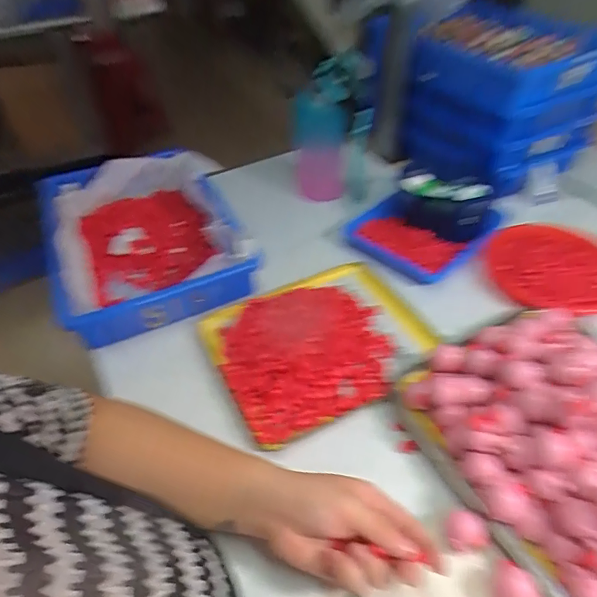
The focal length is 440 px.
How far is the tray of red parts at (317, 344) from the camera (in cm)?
53.1
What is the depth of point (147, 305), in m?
0.62
